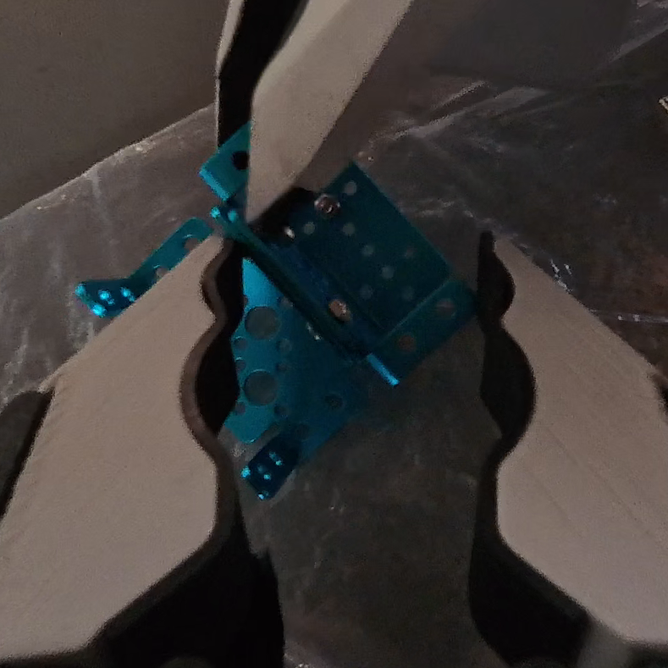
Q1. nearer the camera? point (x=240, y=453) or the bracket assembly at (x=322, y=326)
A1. It looks like the bracket assembly at (x=322, y=326) is nearer.

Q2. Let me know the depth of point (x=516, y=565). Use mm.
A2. Somewhere near 70mm.

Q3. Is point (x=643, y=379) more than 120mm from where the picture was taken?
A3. no

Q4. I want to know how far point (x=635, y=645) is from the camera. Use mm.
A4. 62mm or so.

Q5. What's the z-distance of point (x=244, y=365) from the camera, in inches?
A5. Estimated at 6.0in.

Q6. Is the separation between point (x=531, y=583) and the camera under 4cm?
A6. no

